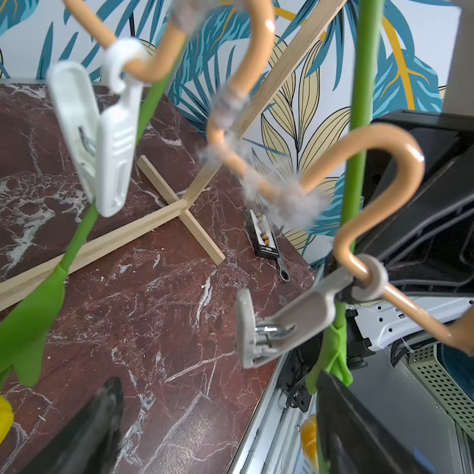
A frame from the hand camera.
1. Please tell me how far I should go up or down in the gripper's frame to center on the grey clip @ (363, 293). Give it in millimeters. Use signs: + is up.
27
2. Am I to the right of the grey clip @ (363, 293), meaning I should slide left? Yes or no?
No
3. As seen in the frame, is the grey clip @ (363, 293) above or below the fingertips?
Above
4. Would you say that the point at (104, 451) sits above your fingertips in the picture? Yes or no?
No
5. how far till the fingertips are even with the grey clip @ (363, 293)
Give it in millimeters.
15
